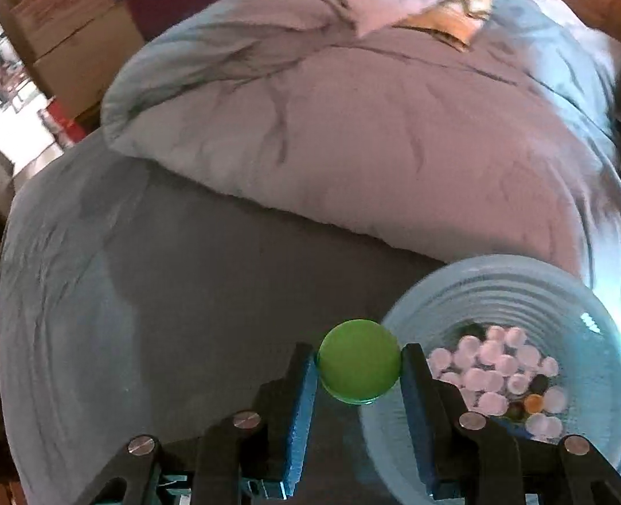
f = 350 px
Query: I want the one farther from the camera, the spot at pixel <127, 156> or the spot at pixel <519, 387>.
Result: spot at pixel <127, 156>
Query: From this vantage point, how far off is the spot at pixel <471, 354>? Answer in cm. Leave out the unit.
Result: 44.8
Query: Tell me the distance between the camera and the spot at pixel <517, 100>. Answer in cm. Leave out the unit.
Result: 58.0
